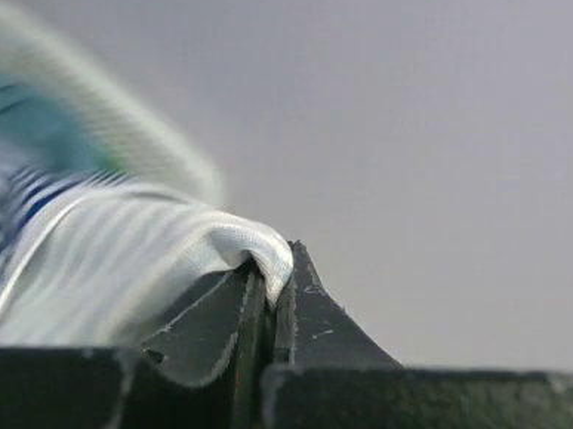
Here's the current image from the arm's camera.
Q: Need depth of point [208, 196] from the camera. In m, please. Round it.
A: 0.53 meters
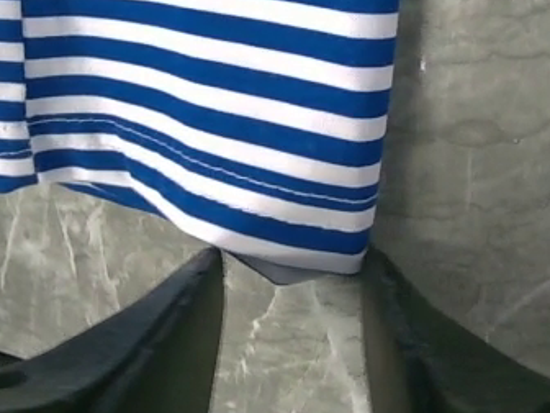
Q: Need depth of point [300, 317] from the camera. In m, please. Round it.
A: 0.17 meters
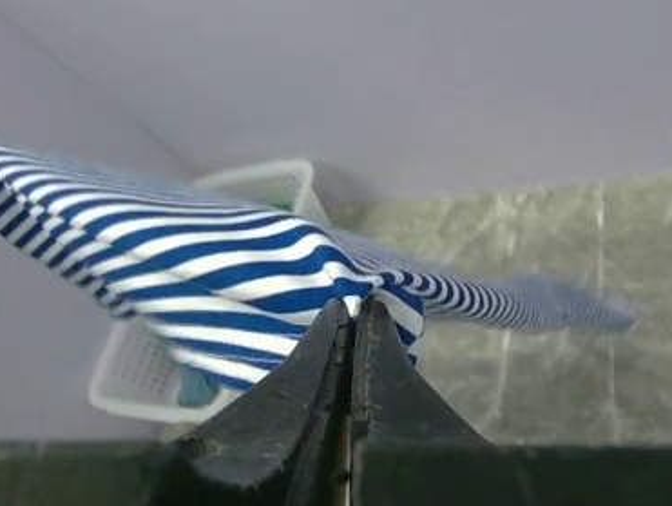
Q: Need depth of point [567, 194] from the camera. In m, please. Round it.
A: 0.76 meters
